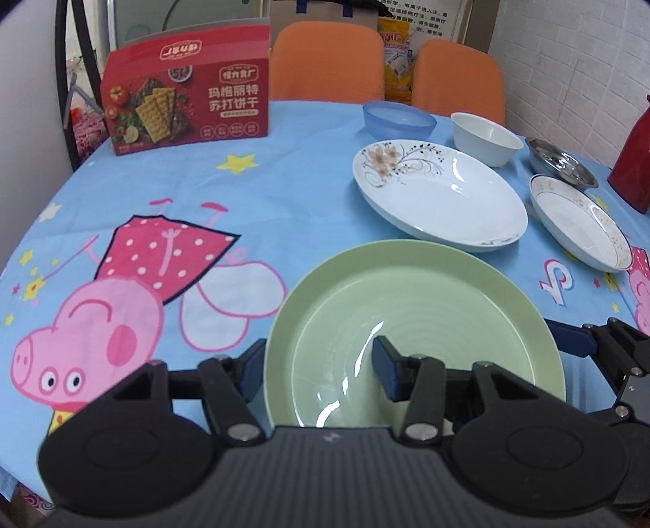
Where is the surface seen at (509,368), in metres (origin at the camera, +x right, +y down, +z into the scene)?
(0.108, 0.061, 0.159)

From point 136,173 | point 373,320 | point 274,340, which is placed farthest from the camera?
point 136,173

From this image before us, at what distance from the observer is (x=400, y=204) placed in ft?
0.919

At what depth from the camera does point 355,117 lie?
1.428 ft

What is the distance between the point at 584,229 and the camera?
0.305m

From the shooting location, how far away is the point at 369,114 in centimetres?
34.2

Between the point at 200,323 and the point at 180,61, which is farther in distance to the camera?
the point at 180,61

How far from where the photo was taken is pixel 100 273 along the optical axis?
0.636ft

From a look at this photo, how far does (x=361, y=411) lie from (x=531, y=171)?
46.6cm

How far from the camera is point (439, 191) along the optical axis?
0.309m

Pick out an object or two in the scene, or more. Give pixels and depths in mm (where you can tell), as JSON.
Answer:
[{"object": "blue cartoon-pig table", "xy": [163, 195], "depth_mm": 266}, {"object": "blue bowl", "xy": [400, 120]}, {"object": "flower plate", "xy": [439, 195], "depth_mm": 302}, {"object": "red cracker box", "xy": [187, 94], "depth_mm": 294}, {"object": "white bowl", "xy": [486, 138]}, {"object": "green plate", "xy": [414, 325], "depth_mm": 176}]

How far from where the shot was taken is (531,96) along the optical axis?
0.850 m

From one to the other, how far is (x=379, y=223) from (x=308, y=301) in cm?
12.2

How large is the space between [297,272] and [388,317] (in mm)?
75

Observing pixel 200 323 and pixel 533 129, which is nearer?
pixel 200 323

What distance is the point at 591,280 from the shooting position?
0.246 meters

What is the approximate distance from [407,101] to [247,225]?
123.1cm

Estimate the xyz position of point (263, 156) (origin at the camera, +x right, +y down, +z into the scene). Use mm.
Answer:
(-83, -132, 327)
